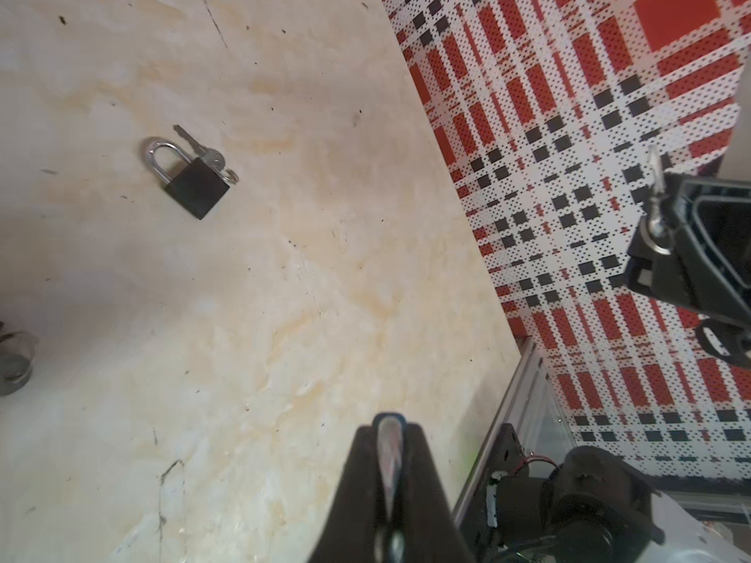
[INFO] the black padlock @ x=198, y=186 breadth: 2.9cm.
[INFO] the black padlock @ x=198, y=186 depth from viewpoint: 23.8cm.
